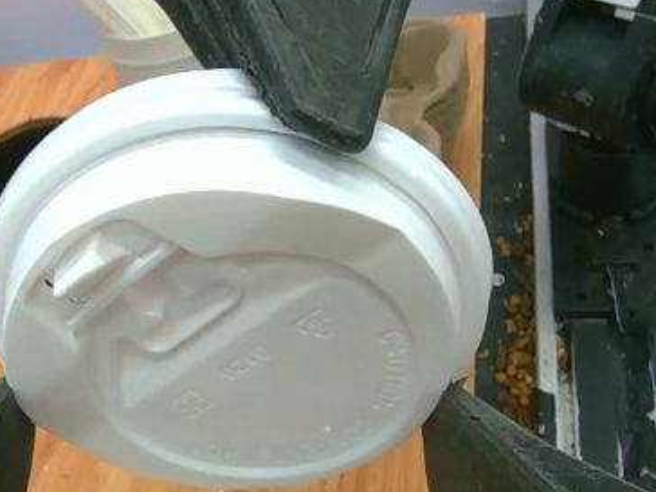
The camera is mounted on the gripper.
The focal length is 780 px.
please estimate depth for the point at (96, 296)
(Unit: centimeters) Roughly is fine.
Approximately 12 cm.

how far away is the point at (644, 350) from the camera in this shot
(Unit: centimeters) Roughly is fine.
About 46 cm.

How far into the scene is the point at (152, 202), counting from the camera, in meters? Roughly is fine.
Around 0.11 m.

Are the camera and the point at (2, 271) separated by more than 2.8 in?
Yes

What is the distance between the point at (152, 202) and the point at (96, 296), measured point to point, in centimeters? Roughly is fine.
Approximately 2 cm.

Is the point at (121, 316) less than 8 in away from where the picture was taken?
Yes

